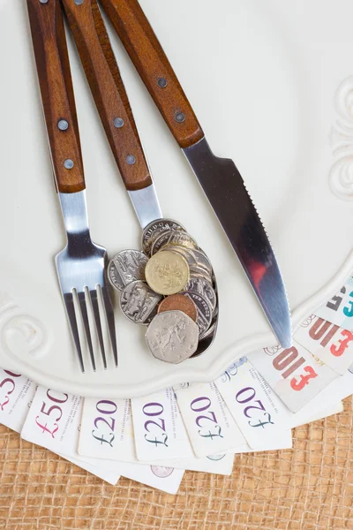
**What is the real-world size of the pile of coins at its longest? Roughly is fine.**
~71 mm

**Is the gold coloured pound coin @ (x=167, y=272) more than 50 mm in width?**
no

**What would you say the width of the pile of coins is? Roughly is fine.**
~51 mm

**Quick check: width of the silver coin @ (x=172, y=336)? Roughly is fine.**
~27 mm

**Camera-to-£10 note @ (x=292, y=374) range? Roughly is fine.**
~477 mm

